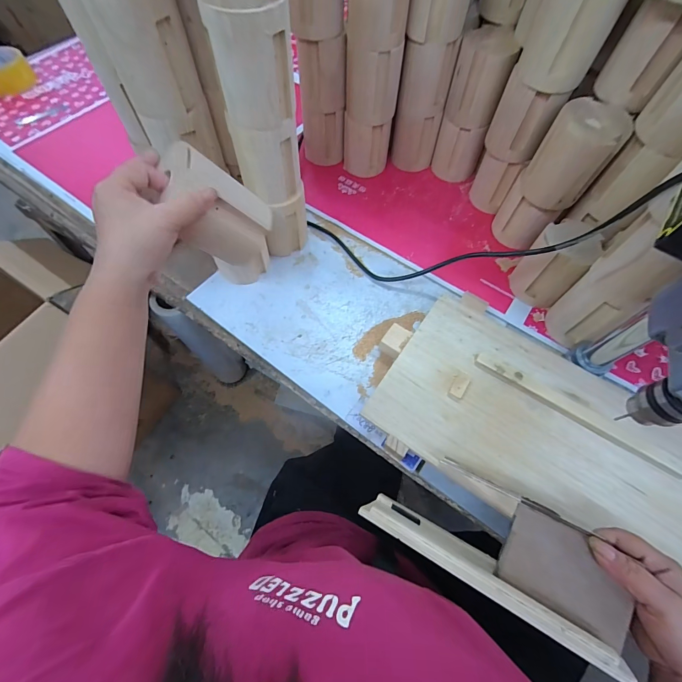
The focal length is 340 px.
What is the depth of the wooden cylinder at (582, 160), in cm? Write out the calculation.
Opposite edges: (611, 104), (531, 204)
Physical size ≈ 16.2 cm
Size in the image = √((611 - 531)² + (204 - 104)²) = 128 px
Distance = focal length · physical size / size in the image = 340 · 16.2 / 128 = 43.0 cm
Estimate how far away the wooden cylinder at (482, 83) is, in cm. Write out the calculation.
Opposite edges: (495, 25), (468, 129)
Physical size ≈ 15.9 cm
Size in the image = √((495 - 468)² + (129 - 25)²) = 107 px
Distance = focal length · physical size / size in the image = 340 · 15.9 / 107 = 50.5 cm
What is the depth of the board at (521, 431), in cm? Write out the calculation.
Opposite edges: (379, 383), (681, 553)
Physical size ≈ 40.3 cm
Size in the image = √((681 - 379)² + (553 - 383)²) = 347 px
Distance = focal length · physical size / size in the image = 340 · 40.3 / 347 = 39.5 cm
